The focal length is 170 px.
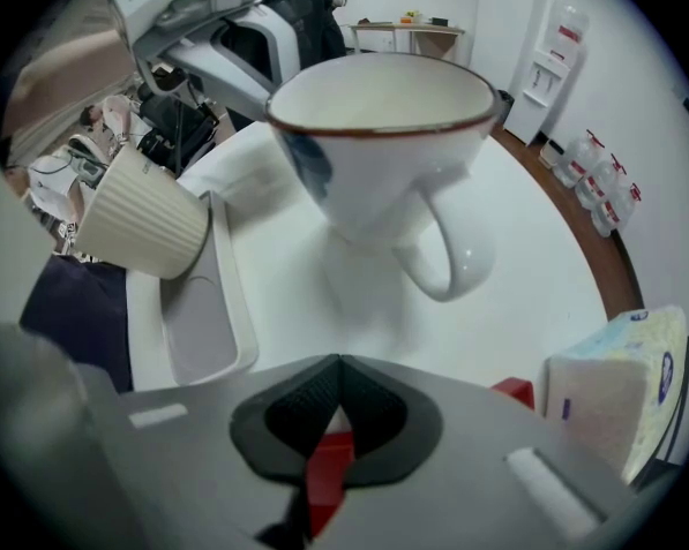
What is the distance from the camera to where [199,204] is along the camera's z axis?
129 millimetres

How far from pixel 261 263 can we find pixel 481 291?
165 mm

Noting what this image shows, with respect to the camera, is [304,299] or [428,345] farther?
[304,299]

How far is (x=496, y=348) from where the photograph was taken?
8.6 centimetres

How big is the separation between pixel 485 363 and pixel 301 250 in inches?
5.90

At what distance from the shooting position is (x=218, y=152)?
8.50 inches

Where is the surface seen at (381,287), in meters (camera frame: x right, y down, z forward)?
(0.024, 0.008, 0.112)

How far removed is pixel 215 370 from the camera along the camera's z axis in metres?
0.103

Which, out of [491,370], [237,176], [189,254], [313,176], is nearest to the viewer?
[313,176]

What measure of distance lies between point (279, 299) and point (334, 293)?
42mm

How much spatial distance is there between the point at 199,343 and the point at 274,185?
162 mm

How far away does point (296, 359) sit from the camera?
0.110 metres

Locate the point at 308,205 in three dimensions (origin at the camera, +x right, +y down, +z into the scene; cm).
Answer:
(-3.1, -6.0, 14.3)

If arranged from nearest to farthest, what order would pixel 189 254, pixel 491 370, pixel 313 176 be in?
1. pixel 313 176
2. pixel 491 370
3. pixel 189 254

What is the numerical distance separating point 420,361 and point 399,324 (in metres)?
0.026

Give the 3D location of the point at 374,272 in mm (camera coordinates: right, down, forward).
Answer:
(20, -2, 116)

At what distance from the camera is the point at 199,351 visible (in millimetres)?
111

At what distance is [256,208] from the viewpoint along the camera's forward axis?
15.5cm

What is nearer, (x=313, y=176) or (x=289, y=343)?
(x=313, y=176)

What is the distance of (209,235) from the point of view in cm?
13.8

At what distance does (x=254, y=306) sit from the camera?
0.417 feet

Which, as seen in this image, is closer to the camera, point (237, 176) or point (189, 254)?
point (189, 254)

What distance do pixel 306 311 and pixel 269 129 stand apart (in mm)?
267
